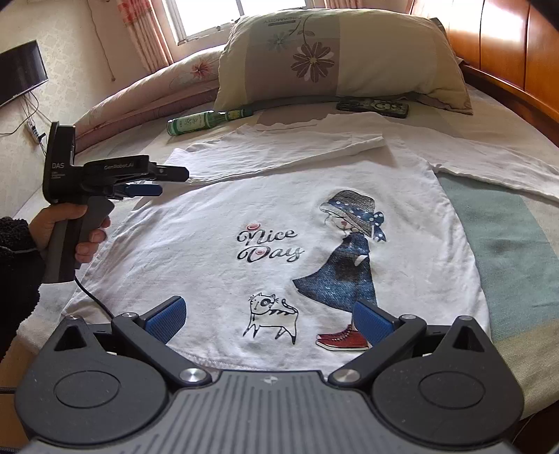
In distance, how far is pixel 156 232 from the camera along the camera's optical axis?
1.071ft

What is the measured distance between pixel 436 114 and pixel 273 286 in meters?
0.51

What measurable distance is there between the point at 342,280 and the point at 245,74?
0.58 metres

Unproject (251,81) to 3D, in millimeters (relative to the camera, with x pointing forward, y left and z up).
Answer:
(564, 49, 396)

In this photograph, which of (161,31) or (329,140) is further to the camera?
(161,31)

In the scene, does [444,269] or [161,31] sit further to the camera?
[161,31]

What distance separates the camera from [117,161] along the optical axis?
21.9cm

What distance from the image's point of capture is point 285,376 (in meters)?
0.06

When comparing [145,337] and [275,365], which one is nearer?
[145,337]

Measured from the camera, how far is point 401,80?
17.82 inches

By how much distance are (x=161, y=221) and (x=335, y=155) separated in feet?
0.85

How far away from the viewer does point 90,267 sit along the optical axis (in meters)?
0.31

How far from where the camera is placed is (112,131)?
96.8 cm

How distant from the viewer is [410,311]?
0.18m

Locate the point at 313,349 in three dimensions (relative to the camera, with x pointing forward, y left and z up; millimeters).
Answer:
(174, -30, -79)

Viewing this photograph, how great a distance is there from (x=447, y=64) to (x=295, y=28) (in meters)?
0.38

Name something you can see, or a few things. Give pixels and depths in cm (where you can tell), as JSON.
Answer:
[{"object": "white long-sleeved shirt", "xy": [196, 244], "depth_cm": 28.8}, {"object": "green glass bottle", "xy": [196, 122]}, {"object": "rolled quilt", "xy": [147, 91], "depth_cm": 81.4}, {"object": "flowered pillow", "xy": [335, 59], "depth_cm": 47.9}]

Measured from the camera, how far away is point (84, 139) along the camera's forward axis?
101.5 centimetres
